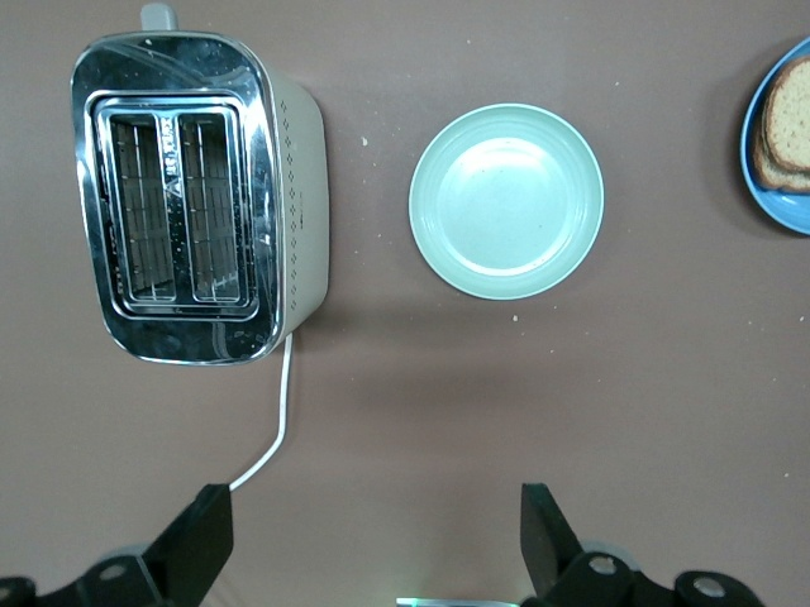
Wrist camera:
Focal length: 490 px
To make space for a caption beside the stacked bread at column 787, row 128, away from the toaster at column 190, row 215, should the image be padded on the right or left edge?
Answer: right
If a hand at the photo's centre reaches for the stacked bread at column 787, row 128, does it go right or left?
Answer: right
